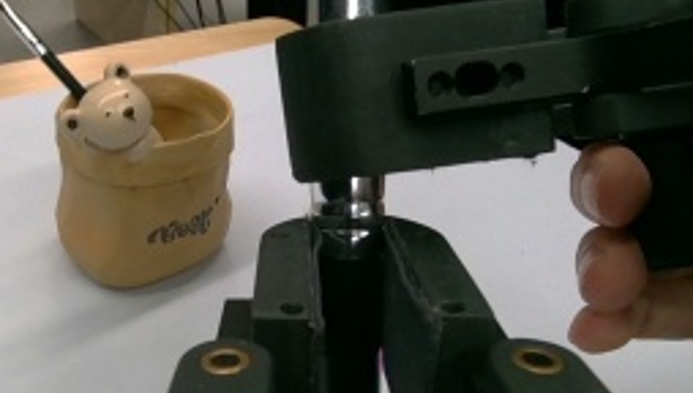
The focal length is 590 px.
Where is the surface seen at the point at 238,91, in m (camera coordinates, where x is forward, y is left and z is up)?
(0.455, 0.084, 0.080)

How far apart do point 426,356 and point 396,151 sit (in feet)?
0.086

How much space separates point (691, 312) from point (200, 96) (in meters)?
0.220

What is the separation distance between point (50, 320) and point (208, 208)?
0.086m

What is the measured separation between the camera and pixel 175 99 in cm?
29.3

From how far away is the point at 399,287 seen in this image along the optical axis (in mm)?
83

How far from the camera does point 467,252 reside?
0.341 meters

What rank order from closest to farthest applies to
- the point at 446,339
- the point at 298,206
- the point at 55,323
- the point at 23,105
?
the point at 446,339 < the point at 55,323 < the point at 298,206 < the point at 23,105

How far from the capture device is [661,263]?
0.145 metres

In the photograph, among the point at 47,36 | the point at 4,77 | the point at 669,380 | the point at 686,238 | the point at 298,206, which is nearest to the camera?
the point at 686,238

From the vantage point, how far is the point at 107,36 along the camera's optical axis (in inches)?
73.17

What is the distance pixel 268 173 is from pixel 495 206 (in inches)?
5.66

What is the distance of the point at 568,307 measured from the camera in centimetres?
31.9

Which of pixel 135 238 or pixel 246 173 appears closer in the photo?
pixel 135 238

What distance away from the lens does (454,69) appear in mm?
76

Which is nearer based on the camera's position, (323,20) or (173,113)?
(323,20)

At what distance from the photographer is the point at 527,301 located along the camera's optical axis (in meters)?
0.316

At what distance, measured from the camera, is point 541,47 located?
0.264 ft

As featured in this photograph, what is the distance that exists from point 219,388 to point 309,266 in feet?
0.081

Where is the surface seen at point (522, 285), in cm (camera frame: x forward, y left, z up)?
(32.6, -9.3, -4.8)

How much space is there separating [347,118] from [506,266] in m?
0.279

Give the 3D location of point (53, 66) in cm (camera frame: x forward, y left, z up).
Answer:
(24.8, 12.7, 5.6)

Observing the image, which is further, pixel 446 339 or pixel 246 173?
pixel 246 173
